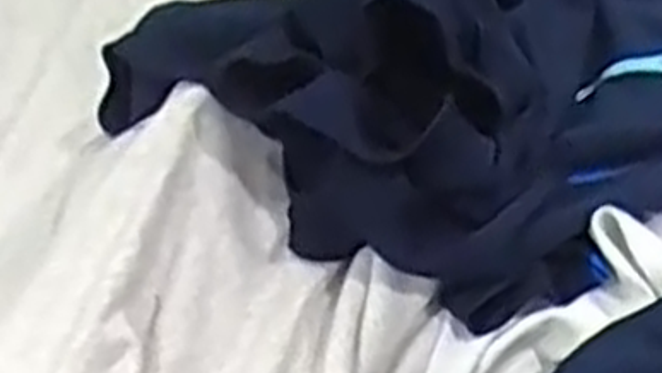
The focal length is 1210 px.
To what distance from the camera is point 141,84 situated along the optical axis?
0.832 metres

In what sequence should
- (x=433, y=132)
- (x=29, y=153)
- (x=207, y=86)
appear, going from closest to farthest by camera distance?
(x=433, y=132) < (x=207, y=86) < (x=29, y=153)

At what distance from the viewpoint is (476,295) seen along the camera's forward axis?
30.89 inches

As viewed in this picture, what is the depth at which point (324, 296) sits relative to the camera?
80.8cm

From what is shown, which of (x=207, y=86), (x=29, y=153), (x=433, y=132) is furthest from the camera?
(x=29, y=153)

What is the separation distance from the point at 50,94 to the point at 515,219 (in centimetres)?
42.0

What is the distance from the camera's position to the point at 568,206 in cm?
80.7

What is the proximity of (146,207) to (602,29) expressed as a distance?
1.227ft

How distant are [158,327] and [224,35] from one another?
8.27 inches

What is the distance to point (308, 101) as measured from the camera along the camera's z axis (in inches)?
30.08

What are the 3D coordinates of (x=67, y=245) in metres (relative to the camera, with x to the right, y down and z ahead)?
(-0.169, 0.038, 0.793)

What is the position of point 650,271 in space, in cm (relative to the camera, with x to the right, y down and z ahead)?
(20.7, 5.5, 77.4)

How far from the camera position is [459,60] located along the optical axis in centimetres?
77.7

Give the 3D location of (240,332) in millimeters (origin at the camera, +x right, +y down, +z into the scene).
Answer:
(-59, 95, 798)

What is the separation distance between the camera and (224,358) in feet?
2.595

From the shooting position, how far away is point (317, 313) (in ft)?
2.627

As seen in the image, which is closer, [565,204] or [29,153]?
[565,204]

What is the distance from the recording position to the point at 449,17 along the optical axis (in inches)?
30.56

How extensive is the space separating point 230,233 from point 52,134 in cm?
24.5

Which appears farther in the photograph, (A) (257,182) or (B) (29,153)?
(B) (29,153)

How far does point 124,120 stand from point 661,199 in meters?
0.381

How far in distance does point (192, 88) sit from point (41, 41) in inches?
12.39

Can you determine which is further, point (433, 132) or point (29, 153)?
point (29, 153)
